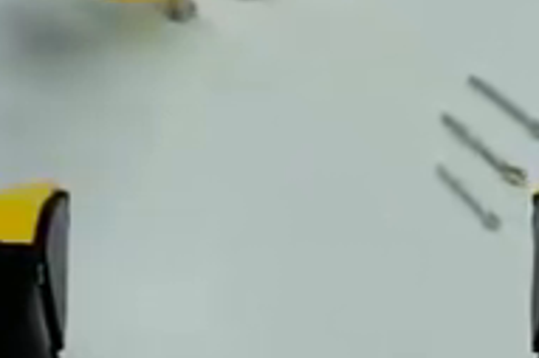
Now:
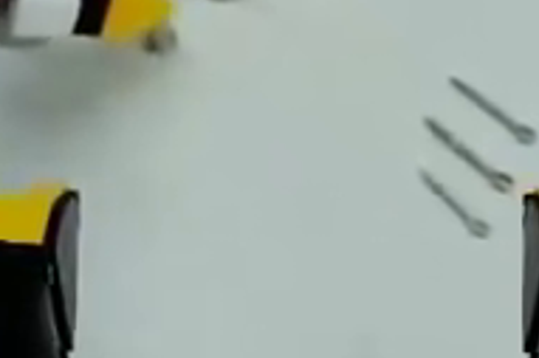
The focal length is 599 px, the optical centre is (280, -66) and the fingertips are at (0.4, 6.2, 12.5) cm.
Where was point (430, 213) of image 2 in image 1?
[443, 208]
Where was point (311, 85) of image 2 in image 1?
[331, 80]
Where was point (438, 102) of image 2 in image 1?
[455, 99]
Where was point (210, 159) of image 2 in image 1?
[228, 148]
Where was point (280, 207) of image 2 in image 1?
[297, 197]
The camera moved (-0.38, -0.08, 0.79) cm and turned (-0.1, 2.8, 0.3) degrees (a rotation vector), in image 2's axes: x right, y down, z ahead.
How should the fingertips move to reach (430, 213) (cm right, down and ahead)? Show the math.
Match in image 1: (443, 208)
Lens distortion: too large to triangulate
Depth ≈ 20.8 cm
Right of the camera ≈ 5.8 cm
Down from the camera ≈ 10.8 cm
From the fingertips = (right, down, depth) - fingertips = (5.8, 10.8, 20.8) - (0.4, 6.2, 12.5) = (5.4, 4.6, 8.3) cm
Would the fingertips close on that exact spot? no
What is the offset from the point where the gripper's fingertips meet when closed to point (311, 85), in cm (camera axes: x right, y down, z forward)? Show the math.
Match in image 1: (331, 80)
Lens distortion: small
Without the rotation = (331, 80) rotated by (0.1, -2.8, -0.3) degrees = (302, 78)
Parallax in x = 302 - 311 = -9 px, too small to triangulate
Depth ≈ 28.2 cm
Right of the camera ≈ 1.5 cm
Down from the camera ≈ 7.3 cm
From the fingertips = (right, down, depth) - fingertips = (1.5, 7.3, 28.2) - (0.4, 6.2, 12.5) = (1.1, 1.1, 15.7) cm
Would the fingertips close on that exact spot? no
